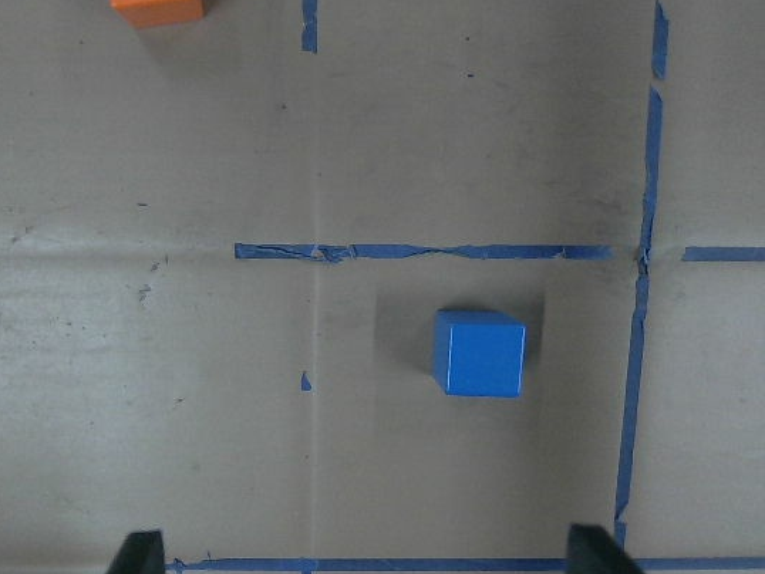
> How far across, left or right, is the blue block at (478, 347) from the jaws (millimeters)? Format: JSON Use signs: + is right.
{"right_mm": 93}
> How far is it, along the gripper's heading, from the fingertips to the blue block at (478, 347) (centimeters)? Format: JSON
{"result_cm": 26.4}
